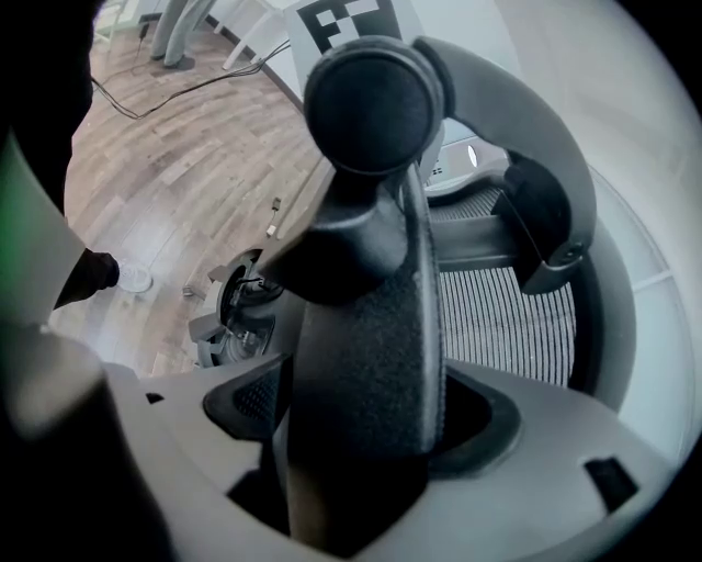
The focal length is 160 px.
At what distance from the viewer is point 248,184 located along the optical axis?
90.4 cm

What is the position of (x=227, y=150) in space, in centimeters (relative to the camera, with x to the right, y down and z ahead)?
(-81.1, -84.8, 77.0)

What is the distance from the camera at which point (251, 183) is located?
0.920 m

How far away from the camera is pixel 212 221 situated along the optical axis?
2.400 ft

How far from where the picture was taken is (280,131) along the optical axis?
1097 mm

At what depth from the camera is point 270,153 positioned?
102.8cm

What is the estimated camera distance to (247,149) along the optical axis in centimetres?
88.1

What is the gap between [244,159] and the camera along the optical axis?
2.852 feet

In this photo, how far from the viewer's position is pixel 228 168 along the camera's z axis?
79.0 centimetres

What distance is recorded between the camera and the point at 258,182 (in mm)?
958
